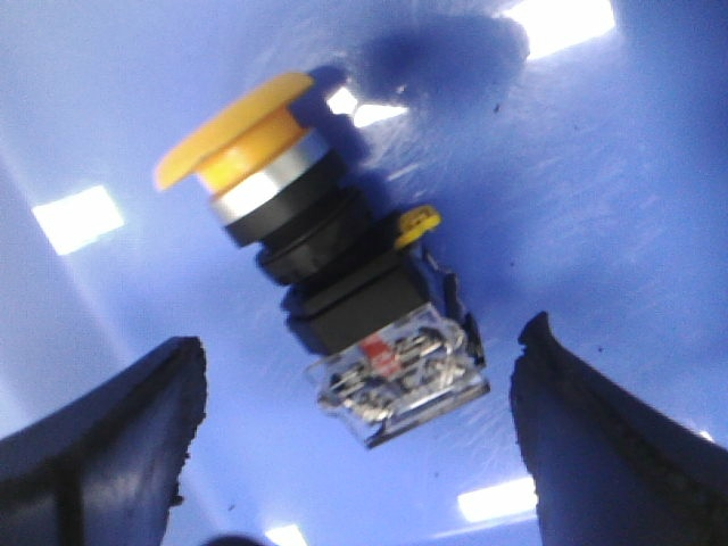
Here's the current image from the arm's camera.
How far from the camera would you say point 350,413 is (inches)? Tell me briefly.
The camera is separated from point 350,413 by 5.0in.
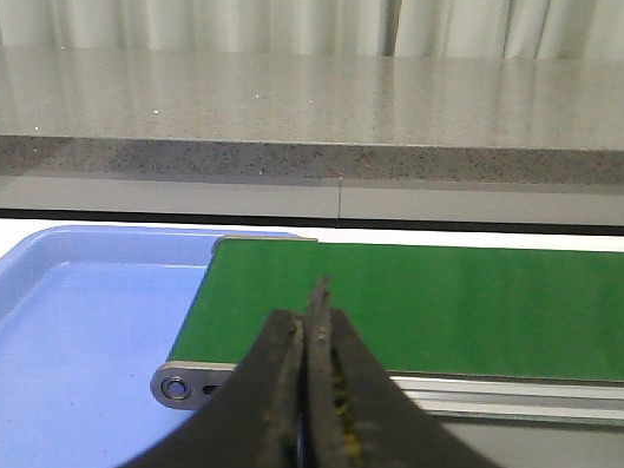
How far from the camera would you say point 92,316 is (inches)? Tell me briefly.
The camera is separated from point 92,316 by 18.0in.
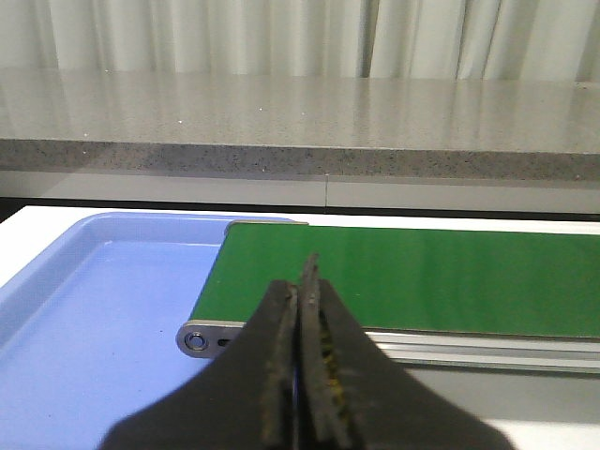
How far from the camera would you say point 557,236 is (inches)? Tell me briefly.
The camera is separated from point 557,236 by 16.8in.
